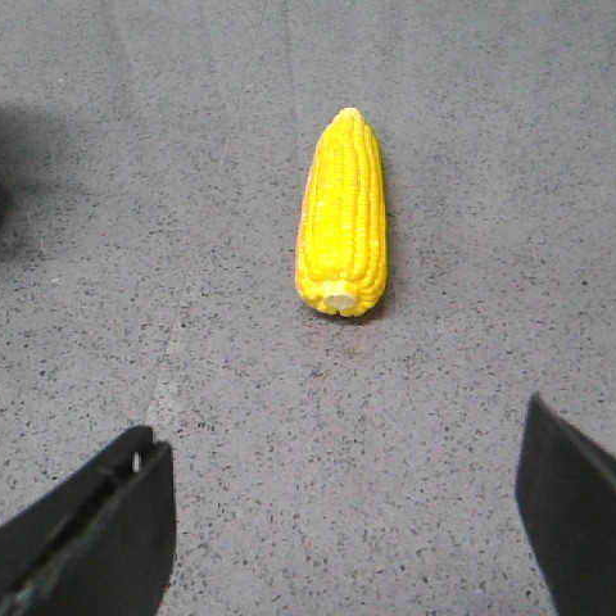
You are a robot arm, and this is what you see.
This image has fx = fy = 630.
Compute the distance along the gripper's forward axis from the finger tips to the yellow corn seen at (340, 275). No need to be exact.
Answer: 9 in
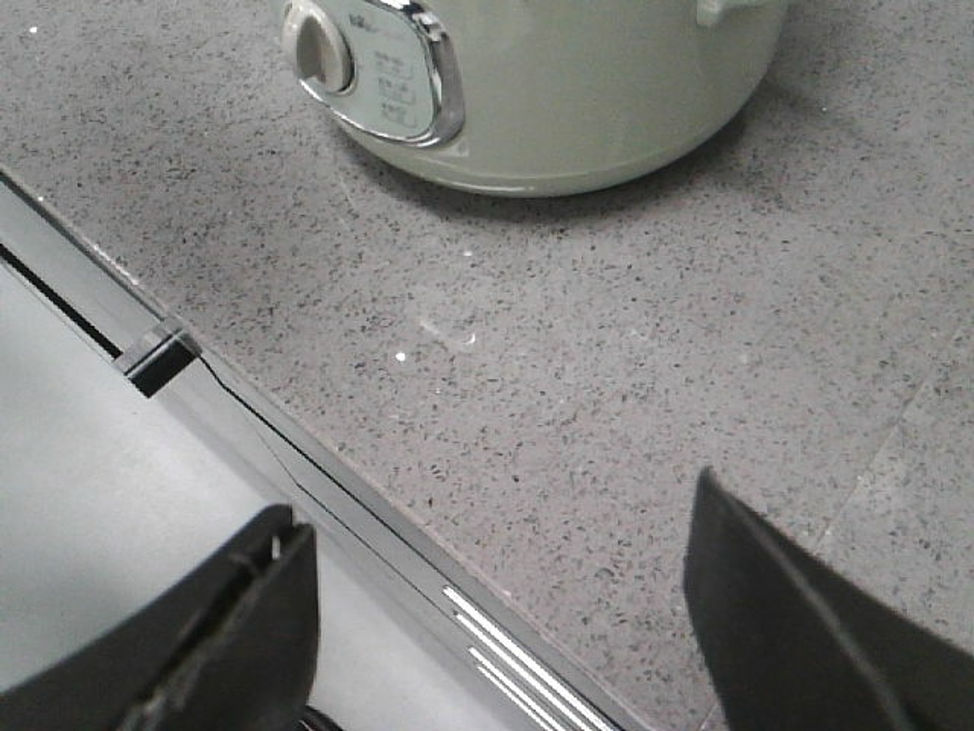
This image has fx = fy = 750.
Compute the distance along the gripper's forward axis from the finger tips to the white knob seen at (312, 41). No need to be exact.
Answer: 9 in
